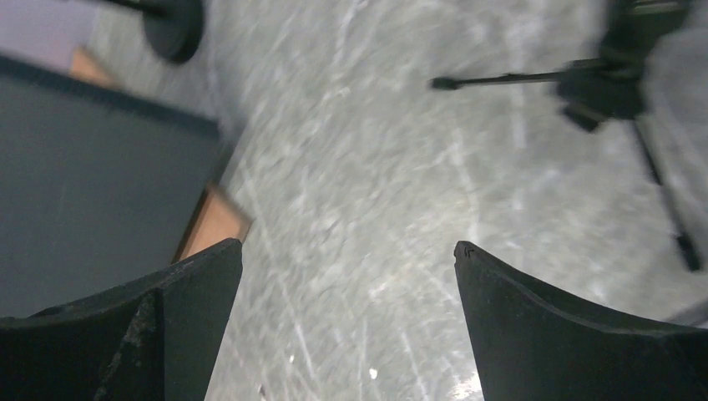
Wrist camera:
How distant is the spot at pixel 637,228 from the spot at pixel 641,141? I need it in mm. 54
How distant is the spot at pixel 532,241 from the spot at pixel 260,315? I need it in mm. 306
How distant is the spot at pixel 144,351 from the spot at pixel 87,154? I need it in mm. 322
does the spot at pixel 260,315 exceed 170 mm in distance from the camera Yep
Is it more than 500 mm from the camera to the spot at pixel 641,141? Nope
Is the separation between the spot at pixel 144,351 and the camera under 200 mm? Yep
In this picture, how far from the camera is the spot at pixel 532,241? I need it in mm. 256
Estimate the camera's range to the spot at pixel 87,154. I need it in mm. 325
